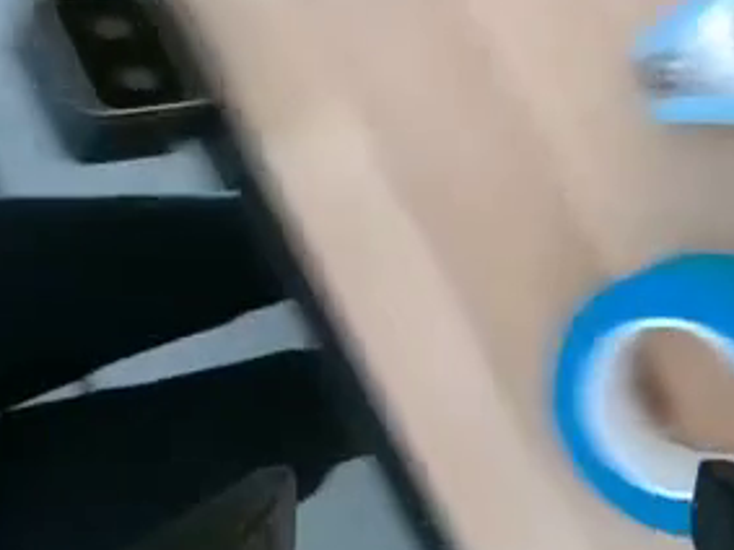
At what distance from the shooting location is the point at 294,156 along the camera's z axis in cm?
27.2

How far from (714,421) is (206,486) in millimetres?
490

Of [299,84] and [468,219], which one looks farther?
[299,84]

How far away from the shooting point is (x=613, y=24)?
196 millimetres

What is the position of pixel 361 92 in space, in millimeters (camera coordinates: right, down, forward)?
(-1, -52, 250)

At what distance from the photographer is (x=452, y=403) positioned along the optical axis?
25.0cm

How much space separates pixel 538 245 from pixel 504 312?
22 millimetres

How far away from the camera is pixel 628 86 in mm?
197

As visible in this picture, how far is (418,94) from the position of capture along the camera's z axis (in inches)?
9.30

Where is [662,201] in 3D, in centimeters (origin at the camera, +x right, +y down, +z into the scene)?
(6.9, -1.7, 19.6)

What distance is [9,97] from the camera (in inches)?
78.15

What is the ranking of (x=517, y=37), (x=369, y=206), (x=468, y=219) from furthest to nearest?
1. (x=369, y=206)
2. (x=468, y=219)
3. (x=517, y=37)

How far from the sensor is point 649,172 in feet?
0.645

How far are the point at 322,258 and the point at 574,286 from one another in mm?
89

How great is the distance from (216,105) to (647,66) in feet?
0.483

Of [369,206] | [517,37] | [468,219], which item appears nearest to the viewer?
[517,37]

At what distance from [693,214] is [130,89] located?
168mm

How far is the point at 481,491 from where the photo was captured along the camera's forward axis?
25.0cm

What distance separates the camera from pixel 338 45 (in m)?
0.252

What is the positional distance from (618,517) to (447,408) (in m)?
0.060

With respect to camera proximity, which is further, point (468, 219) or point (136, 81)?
point (136, 81)

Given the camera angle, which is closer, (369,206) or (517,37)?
(517,37)

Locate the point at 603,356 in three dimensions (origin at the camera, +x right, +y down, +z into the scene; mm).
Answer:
(53, 18, 184)
